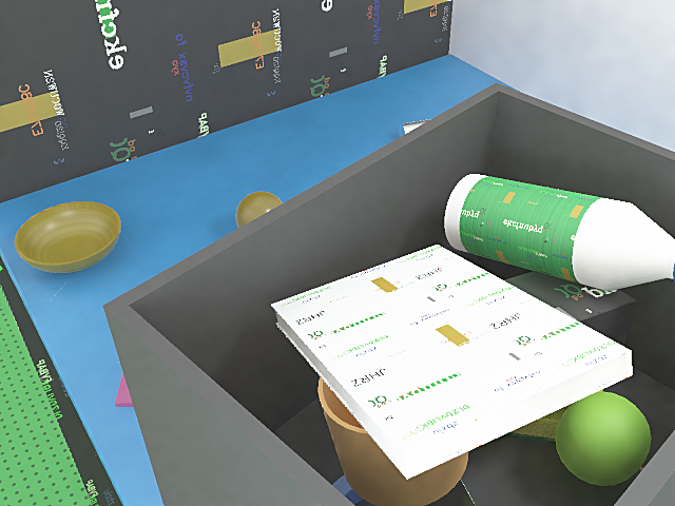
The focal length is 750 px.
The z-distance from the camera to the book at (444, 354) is 425 mm.
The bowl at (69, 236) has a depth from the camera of 858 mm.
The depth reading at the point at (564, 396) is 388 mm.
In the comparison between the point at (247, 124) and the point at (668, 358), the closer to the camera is the point at (668, 358).
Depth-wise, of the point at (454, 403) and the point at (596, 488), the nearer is the point at (454, 403).
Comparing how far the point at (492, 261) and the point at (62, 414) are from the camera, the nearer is the point at (492, 261).
